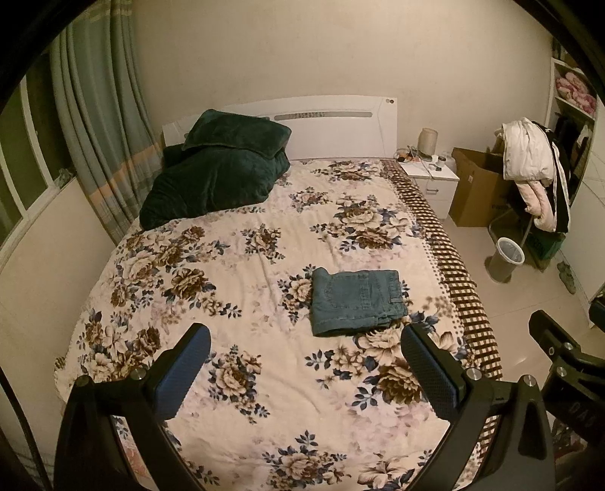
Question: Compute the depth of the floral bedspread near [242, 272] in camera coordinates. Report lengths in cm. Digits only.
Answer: 79.6

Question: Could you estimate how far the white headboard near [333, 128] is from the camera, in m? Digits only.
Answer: 1.375

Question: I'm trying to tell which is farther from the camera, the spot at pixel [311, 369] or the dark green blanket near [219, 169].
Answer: dark green blanket near [219, 169]

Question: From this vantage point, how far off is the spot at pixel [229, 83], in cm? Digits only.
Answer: 118.9

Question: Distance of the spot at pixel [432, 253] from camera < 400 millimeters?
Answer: Nope.

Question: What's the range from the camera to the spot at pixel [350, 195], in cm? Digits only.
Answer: 110.9

